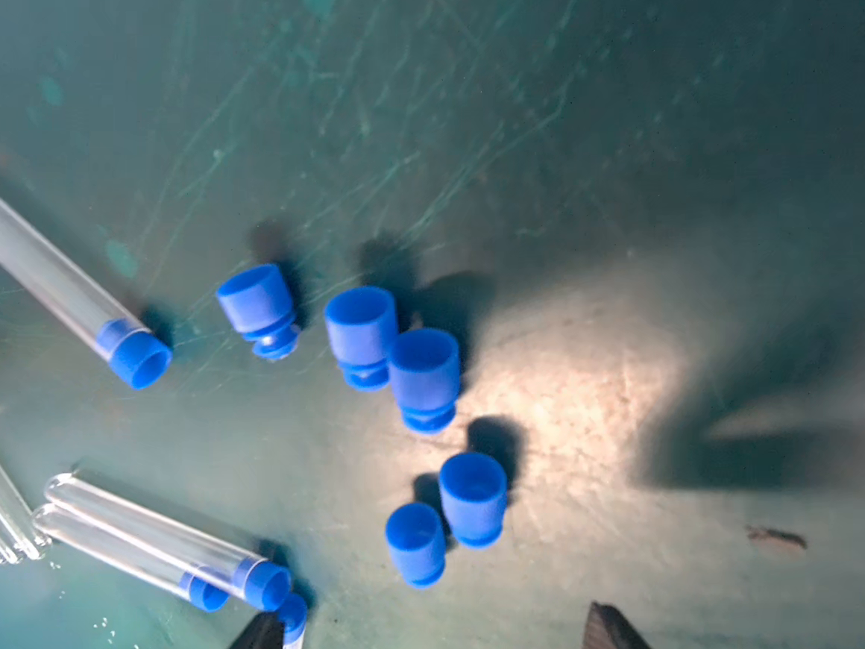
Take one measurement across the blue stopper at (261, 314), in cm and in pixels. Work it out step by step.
True size ≈ 1.5 cm
Edges: (235, 328), (293, 300)
Apparent size = √((293 - 235)² + (328 - 300)²) = 64 px
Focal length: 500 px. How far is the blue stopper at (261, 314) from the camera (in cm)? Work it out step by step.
Distance = focal length × true size / apparent size = 500 × 1.5 / 64 = 11.7 cm
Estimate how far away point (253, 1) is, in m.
0.101
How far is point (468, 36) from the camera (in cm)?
8.5
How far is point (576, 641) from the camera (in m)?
0.138
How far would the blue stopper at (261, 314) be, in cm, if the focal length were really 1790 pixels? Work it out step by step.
Distance = focal length × true size / apparent size = 1790 × 1.5 / 64 = 42.0 cm
